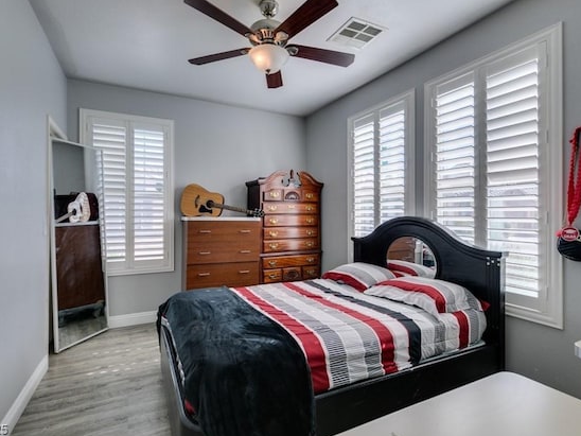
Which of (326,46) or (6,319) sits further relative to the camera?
(326,46)

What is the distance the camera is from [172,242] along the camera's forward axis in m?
4.06

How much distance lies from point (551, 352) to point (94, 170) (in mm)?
4455

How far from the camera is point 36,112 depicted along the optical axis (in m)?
2.47

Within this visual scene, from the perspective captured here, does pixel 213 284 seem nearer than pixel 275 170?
Yes

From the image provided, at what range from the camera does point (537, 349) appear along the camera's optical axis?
2200mm

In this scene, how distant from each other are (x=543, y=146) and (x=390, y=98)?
1.60 m

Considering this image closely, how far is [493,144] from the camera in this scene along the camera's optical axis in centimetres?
242

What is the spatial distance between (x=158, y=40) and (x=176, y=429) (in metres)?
2.93

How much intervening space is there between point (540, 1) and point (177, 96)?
3.70 meters

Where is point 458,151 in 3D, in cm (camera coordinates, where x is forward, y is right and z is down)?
(270, 142, -57)

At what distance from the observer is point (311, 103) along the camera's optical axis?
171 inches

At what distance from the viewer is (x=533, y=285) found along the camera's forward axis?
2202 millimetres

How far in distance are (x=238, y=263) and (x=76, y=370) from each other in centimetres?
185

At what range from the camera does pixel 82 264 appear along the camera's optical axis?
3.36m

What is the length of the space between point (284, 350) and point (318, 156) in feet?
11.6

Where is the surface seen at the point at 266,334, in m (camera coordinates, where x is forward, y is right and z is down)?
(1.65, -0.12, 0.60)

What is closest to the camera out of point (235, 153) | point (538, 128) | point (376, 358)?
point (376, 358)

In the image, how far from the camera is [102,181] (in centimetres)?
367

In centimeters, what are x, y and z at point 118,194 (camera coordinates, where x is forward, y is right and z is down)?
(378, -207, -28)

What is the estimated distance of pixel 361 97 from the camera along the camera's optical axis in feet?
12.6

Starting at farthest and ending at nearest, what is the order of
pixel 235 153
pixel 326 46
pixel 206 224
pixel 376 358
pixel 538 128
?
pixel 235 153
pixel 206 224
pixel 326 46
pixel 538 128
pixel 376 358

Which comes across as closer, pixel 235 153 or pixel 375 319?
pixel 375 319
